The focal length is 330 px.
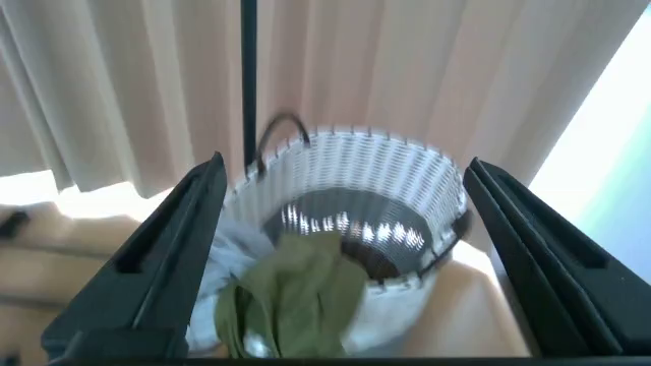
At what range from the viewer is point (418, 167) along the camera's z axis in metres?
0.69

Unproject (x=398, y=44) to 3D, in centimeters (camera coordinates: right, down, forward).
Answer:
(17.1, -31.3, 75.4)

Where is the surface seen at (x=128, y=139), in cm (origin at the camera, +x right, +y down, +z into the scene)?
(-48.8, -10.7, 83.6)

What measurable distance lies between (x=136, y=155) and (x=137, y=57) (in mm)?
255

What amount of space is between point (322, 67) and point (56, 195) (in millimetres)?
834

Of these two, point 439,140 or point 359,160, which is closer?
point 359,160

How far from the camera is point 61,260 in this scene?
80.9 centimetres

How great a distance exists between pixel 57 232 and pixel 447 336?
1032 mm

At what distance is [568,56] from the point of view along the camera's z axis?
2.320ft

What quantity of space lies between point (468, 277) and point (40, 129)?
119.9cm

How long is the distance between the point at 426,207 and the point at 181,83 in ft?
2.06

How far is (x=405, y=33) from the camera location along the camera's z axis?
739 mm

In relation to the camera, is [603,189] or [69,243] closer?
[603,189]

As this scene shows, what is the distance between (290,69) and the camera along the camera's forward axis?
0.77 metres

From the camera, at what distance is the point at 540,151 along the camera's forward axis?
86.0cm

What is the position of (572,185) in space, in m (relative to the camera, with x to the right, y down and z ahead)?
(0.583, 0.008, 0.776)

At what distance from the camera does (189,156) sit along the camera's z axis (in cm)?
90.3

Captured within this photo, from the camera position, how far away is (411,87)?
818mm

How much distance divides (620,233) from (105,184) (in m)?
1.23

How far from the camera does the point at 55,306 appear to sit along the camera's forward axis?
72.9cm
